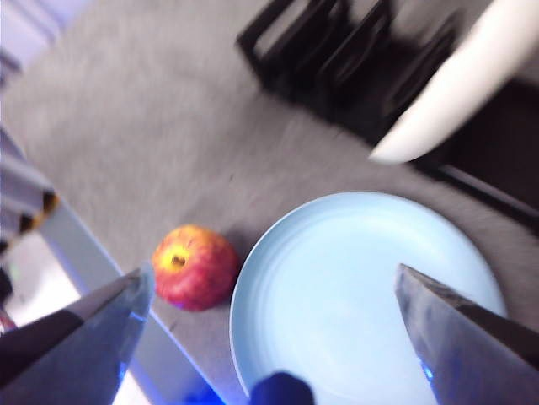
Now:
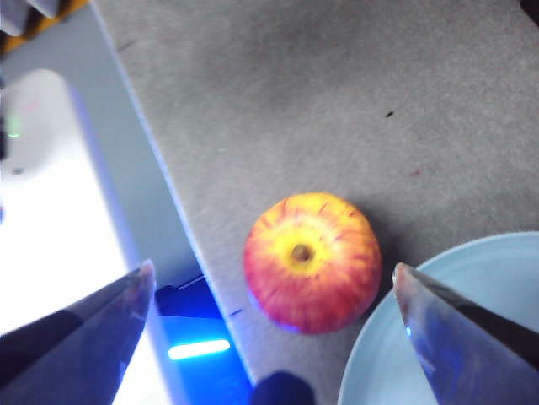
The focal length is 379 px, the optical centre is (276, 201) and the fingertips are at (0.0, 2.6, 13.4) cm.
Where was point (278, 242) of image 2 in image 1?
[163, 259]
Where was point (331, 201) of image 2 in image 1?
[185, 229]
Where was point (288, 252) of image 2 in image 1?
[169, 262]
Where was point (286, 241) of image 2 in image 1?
[167, 257]
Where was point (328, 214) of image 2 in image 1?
[183, 235]
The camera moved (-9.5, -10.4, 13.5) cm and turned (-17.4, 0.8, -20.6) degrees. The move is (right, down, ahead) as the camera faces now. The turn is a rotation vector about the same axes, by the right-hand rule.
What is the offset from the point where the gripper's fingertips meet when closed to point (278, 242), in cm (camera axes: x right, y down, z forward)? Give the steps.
Same point in image 1: (163, 259)
Lens distortion: small
Corrected for the turn = (163, 259) rotated by (17.4, -0.8, 20.6) degrees = (163, 100)
Shift in y = 100 - 242 = -142 px
Pixels from centre = 100 - 201 = -101 px
Depth = (focal length * move down - pixels from centre * move ahead) / shift = (379 * (-10.4) - (-101) * 13.5) / (-142) = (-3941.6 - (-1363.5)) / (-142) = -2578.1 / (-142) = 18.2 cm
Right of the camera = (x - centre x) * depth / focal length = (278 - 276) * 18.2 / 379 = 0.1 cm
Down from the camera = (y - centre y) * depth / focal length = (242 - 201) * 18.2 / 379 = 2.0 cm
From the fingertips = (right, down, depth) - fingertips = (0.1, 2.0, 18.2) - (0.0, 2.6, 13.4) = (0.1, -0.6, 4.8) cm
Between the fingers? no
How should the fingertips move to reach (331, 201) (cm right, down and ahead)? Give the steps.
Same point in image 1: (185, 229)
Lens distortion: small
Corrected for the turn = (185, 229) rotated by (17.4, -0.8, 20.6) degrees = (193, 78)
Shift in x = 193 - 331 = -138 px
Pixels from centre = 193 - 276 = -83 px
Depth = (focal length * move right - pixels from centre * move ahead) / shift = (379 * (-9.5) - (-83) * 13.5) / (-138) = (-3600.5 - (-1120.5)) / (-138) = -2480 / (-138) = 18.0 cm
Right of the camera = (x - centre x) * depth / focal length = (331 - 276) * 18.0 / 379 = 2.6 cm
Down from the camera = (y - centre y) * depth / focal length = (201 - 201) * 18.0 / 379 = 0.0 cm
From the fingertips = (right, down, depth) - fingertips = (2.6, 0.0, 18.0) - (0.0, 2.6, 13.4) = (2.6, -2.6, 4.6) cm
Between the fingers? no
